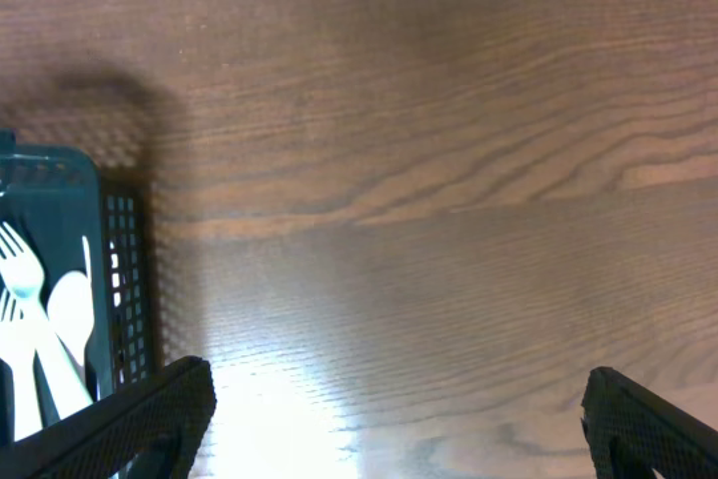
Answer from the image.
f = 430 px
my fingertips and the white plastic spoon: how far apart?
317 mm
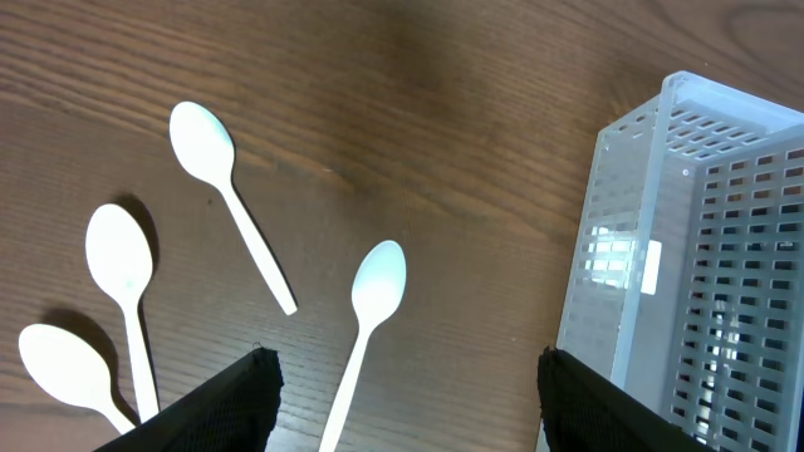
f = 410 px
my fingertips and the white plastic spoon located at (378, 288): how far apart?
208 mm
